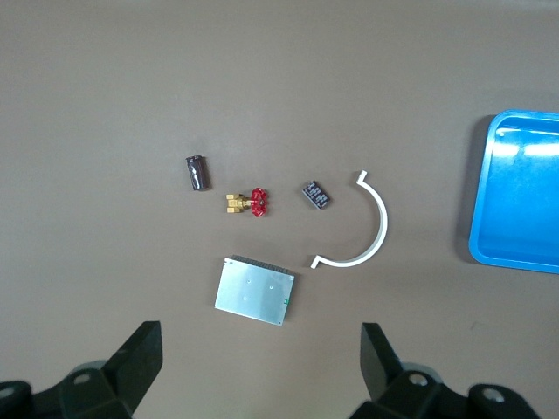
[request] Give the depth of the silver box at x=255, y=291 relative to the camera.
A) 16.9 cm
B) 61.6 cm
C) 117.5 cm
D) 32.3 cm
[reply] B
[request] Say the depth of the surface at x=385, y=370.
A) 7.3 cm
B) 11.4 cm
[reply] B
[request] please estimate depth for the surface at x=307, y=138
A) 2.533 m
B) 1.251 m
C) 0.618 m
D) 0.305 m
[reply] C
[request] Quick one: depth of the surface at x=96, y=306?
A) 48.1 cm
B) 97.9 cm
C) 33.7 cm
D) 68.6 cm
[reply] D
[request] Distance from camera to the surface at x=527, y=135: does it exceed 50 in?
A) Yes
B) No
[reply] B
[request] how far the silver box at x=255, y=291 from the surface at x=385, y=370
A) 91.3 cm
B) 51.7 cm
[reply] B
